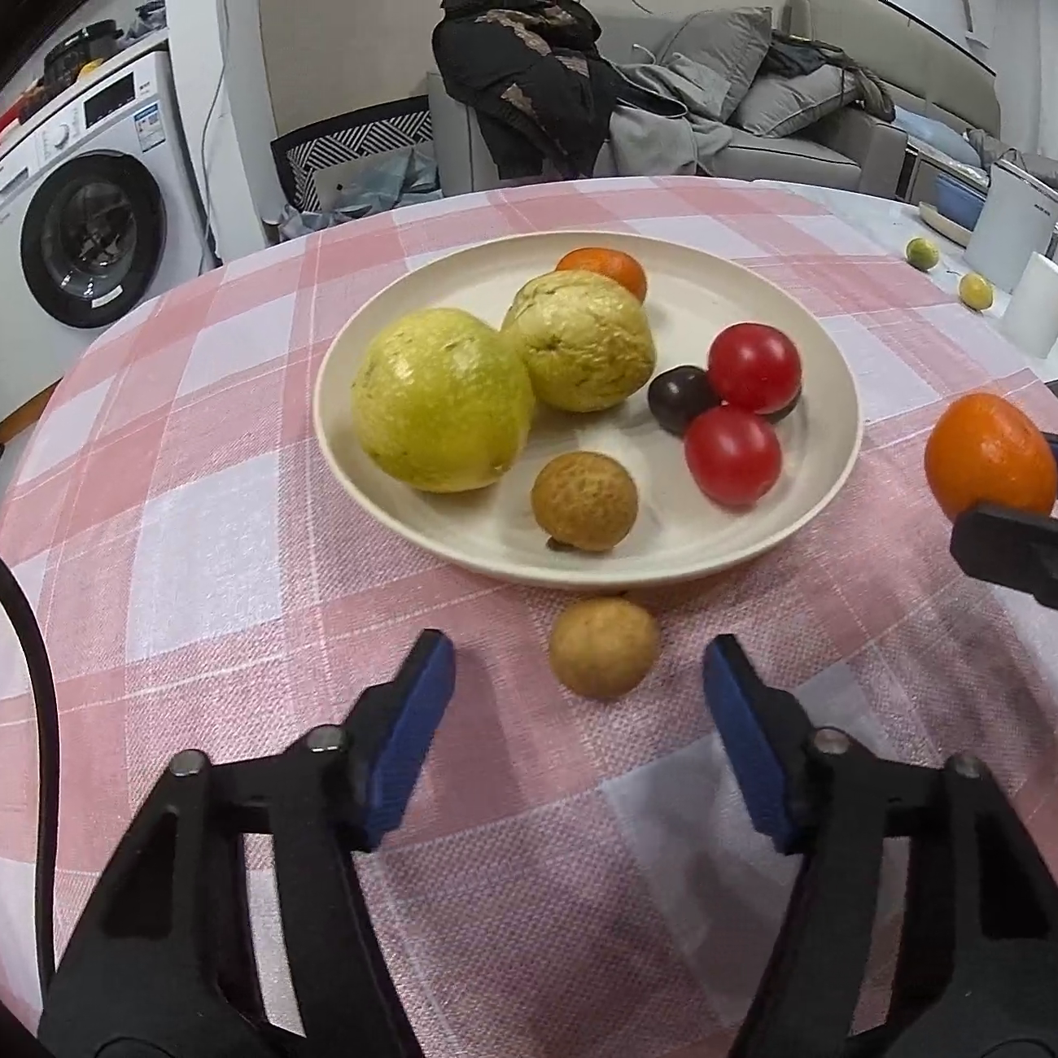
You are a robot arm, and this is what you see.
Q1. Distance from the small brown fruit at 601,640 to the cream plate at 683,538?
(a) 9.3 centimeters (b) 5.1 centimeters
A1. b

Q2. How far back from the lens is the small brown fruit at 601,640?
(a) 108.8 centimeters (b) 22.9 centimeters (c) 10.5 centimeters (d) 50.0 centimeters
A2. c

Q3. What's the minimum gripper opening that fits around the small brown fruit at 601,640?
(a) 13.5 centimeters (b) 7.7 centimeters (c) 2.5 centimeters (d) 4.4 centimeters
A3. c

